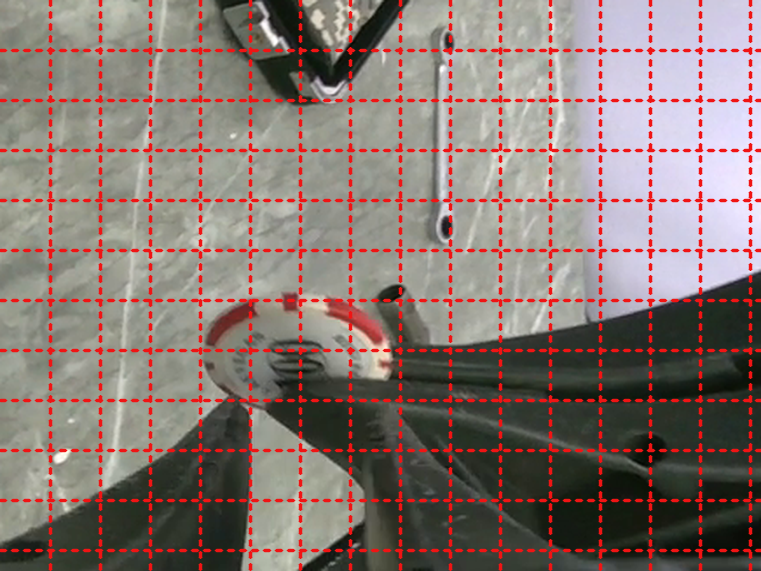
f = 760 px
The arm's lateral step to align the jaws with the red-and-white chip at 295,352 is 0.1 inches left.
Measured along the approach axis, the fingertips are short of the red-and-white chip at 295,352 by 0.5 inches.
